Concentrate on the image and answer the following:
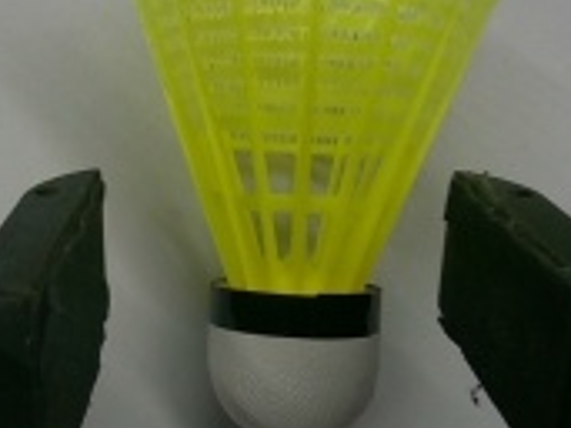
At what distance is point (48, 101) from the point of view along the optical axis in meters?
0.13

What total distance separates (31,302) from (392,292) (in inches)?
3.22

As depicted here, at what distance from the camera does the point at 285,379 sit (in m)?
0.10

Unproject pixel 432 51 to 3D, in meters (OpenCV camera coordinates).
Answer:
(0.019, -0.021, 0.095)

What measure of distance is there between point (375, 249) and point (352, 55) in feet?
0.08

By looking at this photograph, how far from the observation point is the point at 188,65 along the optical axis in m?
0.10

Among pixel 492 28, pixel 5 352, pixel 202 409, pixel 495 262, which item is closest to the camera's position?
pixel 5 352

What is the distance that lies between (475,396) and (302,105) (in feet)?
0.22

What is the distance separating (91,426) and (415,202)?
0.07 m

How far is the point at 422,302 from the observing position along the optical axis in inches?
5.29

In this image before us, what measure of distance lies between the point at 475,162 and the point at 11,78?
0.294ft

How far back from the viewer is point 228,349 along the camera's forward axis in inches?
4.07

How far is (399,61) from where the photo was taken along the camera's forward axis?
94mm

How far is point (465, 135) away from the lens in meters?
0.14

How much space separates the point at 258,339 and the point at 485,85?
0.08m

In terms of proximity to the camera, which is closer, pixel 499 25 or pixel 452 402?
pixel 452 402

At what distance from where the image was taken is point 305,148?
0.317 feet

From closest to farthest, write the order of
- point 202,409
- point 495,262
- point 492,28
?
point 495,262 → point 202,409 → point 492,28

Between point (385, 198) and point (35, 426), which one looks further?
point (385, 198)

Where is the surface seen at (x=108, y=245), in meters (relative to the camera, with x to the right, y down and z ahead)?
(-0.031, 0.006, 0.126)

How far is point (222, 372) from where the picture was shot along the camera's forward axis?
106 millimetres

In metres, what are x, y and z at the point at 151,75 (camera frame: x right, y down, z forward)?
(-0.026, -0.026, 0.135)

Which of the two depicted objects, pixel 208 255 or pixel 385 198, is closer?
pixel 385 198
